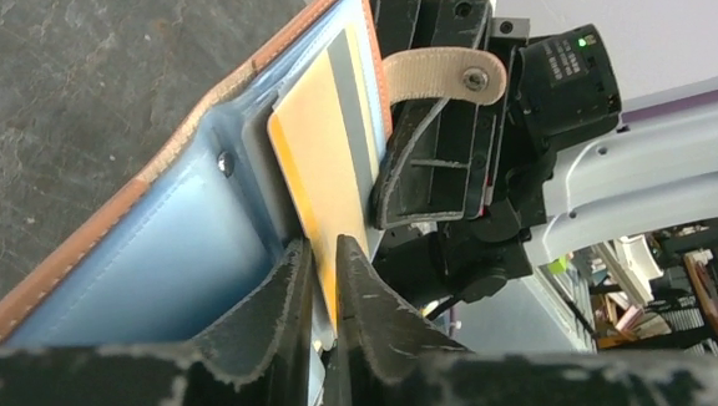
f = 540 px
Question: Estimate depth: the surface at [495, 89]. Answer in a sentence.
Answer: It's 19.7cm away.

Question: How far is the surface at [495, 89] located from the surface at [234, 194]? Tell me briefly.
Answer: About 11.6cm apart.

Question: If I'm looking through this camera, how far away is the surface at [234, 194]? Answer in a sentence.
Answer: It's 12.1cm away.

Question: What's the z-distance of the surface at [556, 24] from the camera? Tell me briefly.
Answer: Somewhere near 65.1cm.

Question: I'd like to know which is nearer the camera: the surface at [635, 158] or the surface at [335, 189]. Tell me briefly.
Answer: The surface at [335, 189], by the look of it.

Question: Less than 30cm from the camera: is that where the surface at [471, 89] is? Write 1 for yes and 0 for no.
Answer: 1

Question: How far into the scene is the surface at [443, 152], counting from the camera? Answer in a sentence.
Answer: It's 25.0cm away.

